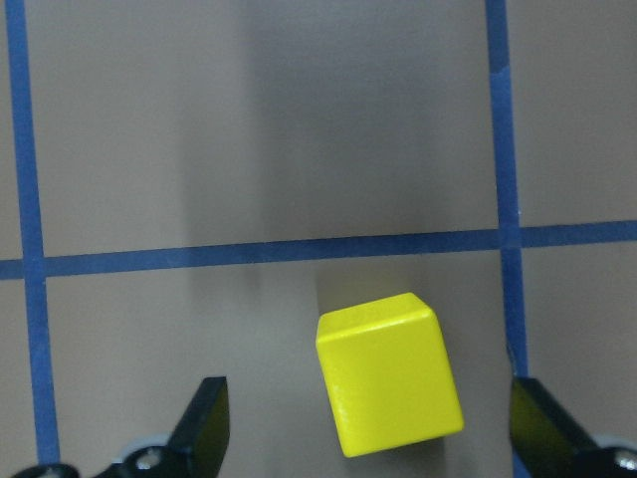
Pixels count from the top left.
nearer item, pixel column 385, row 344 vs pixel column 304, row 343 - Pixel column 385, row 344.
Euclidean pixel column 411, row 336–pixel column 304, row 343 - 7.1 cm.
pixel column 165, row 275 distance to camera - 23.8 cm.
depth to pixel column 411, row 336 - 18.6 cm.
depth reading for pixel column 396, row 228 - 23.3 cm.
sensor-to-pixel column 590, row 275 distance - 23.2 cm.
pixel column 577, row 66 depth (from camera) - 22.6 cm.
